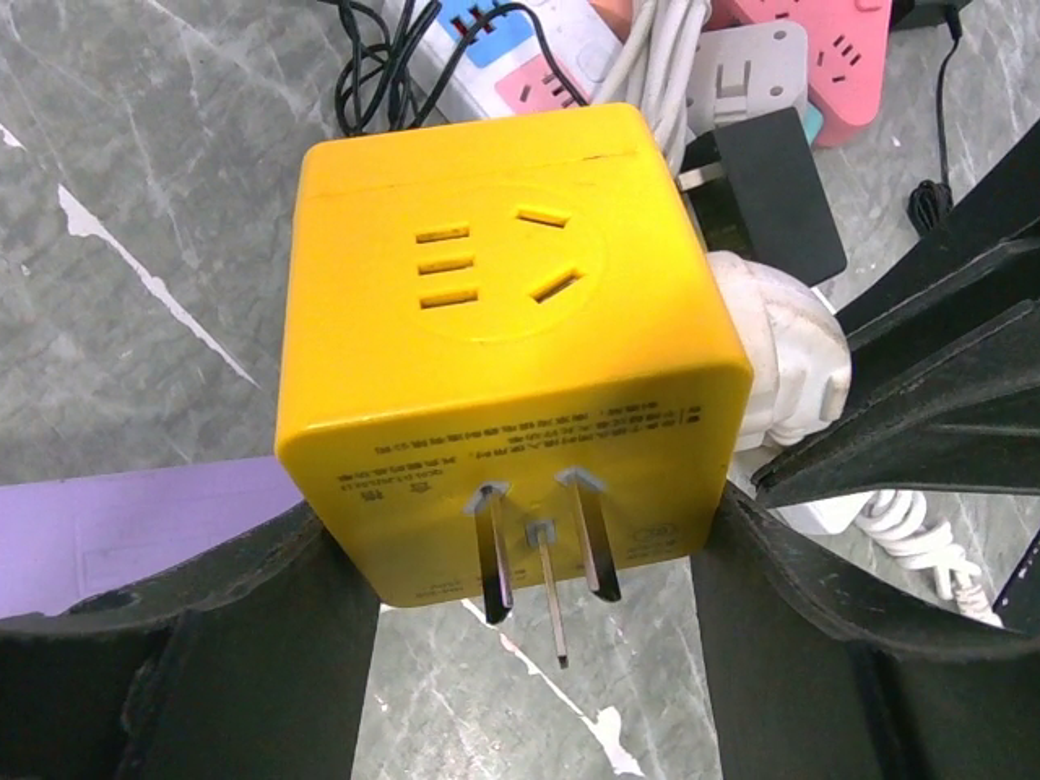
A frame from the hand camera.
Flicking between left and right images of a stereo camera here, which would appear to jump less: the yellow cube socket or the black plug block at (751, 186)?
the black plug block
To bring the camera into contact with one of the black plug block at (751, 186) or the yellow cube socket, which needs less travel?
the yellow cube socket
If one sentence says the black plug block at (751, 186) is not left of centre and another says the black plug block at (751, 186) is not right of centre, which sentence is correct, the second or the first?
the first
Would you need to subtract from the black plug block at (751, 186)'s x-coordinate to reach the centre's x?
yes
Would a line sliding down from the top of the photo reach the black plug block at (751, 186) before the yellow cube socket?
yes
